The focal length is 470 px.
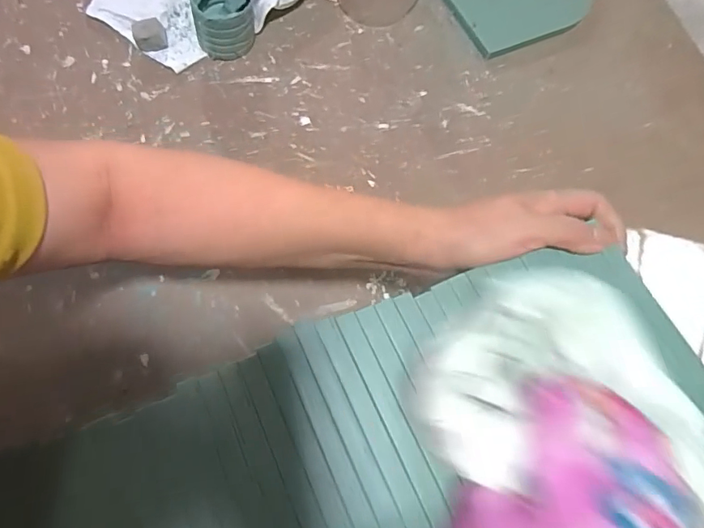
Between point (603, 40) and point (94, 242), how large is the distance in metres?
0.59

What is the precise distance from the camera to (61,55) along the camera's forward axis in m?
0.48

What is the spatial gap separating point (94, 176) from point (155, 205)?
3.8 cm

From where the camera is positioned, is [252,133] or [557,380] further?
[252,133]

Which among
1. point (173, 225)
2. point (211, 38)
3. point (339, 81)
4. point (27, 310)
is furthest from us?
point (339, 81)

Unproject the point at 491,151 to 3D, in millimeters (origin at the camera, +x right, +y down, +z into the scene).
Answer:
(142, -121, 508)

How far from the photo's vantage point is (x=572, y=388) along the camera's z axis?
0.26 metres

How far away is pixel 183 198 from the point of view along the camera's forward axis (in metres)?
0.27

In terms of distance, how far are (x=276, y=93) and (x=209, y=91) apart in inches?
2.96

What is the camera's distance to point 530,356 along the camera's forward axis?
10.29 inches

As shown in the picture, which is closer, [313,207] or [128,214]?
[128,214]

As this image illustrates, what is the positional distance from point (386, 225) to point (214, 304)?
0.654 ft

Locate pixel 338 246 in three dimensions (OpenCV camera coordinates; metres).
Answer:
(-0.011, -0.012, 0.308)

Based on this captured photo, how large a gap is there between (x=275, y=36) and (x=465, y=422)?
45.6 cm

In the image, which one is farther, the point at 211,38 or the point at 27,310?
the point at 211,38

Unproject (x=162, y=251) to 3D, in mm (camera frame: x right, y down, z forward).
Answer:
(-120, -8, 281)

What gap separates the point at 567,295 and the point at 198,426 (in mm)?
213

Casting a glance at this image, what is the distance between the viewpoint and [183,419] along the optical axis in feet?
0.83

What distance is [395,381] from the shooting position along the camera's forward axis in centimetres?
27.8

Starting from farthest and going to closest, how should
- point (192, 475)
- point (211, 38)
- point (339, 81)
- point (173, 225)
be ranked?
point (339, 81)
point (211, 38)
point (173, 225)
point (192, 475)

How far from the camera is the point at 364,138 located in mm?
490

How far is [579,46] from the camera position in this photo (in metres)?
0.56

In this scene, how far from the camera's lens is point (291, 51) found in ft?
1.68
